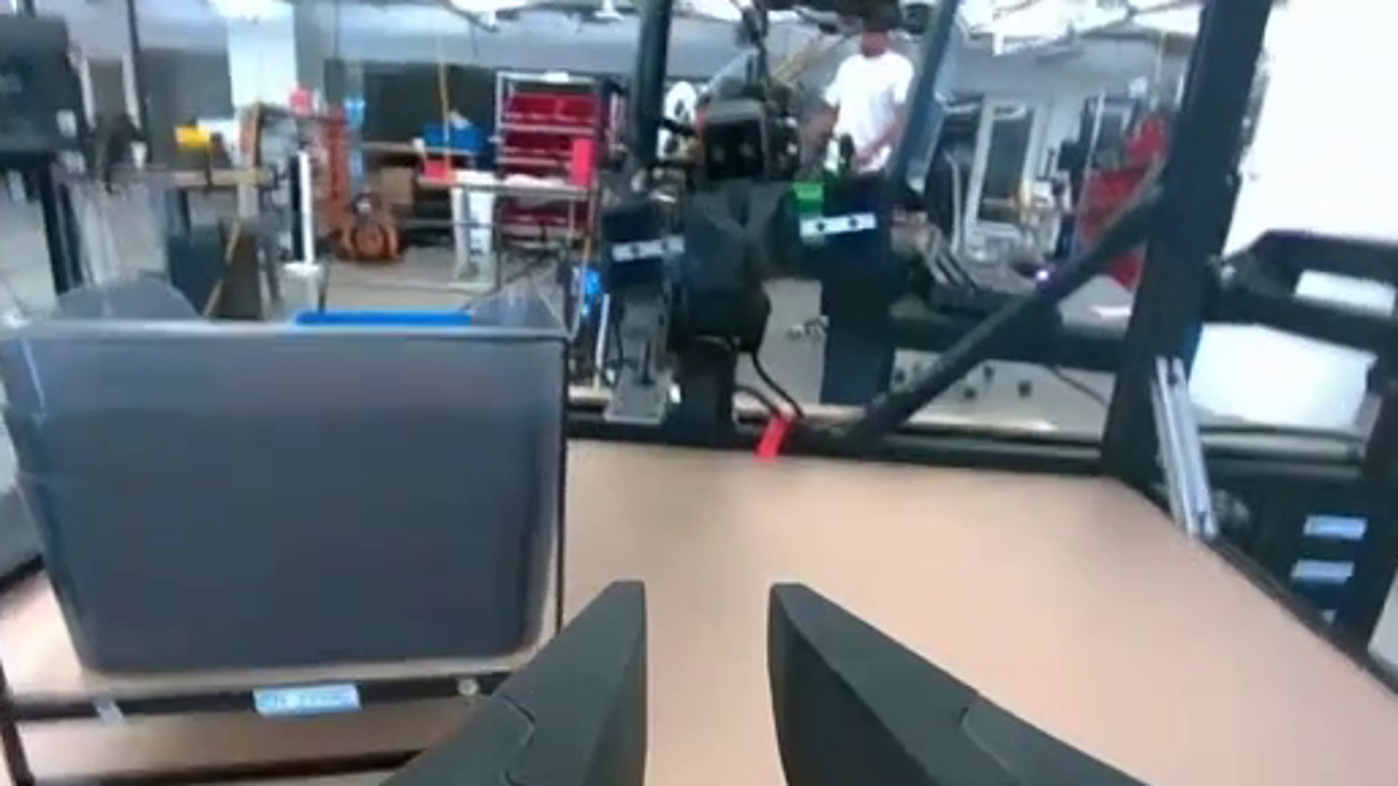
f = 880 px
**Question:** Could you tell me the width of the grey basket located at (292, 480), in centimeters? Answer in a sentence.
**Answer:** The breadth of the grey basket located at (292, 480) is about 18.0 cm.

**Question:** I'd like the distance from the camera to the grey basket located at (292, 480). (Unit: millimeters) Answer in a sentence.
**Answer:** From the lens, the grey basket located at (292, 480) is about 307 mm away.

